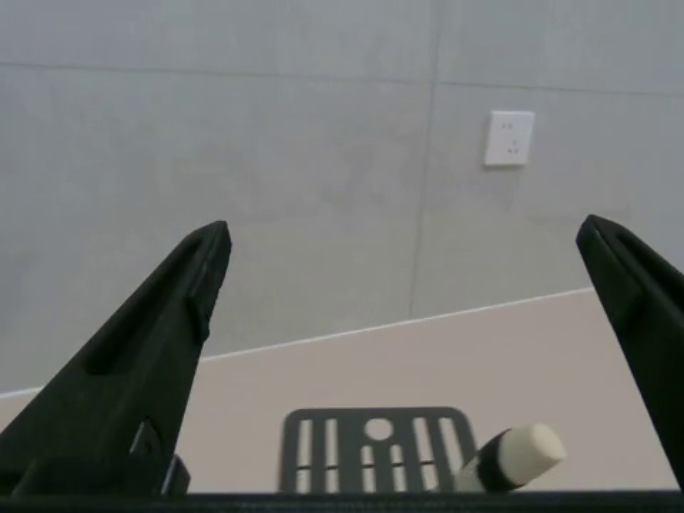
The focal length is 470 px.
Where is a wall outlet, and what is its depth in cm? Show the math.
Pixel: (509, 138)
Opposite edges: (505, 165), (512, 112)
Size in pixels = √((512 - 505)² + (165 - 112)²) = 53 px
Actual size ≈ 8.6 cm
Distance from the camera = focal length · actual size / size in pixels = 470 · 8.6 / 53 = 76.3 cm
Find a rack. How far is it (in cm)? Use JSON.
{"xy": [348, 449], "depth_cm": 27.6}
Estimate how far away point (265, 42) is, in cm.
55.6
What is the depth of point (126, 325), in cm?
8.8
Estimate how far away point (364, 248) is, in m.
0.72
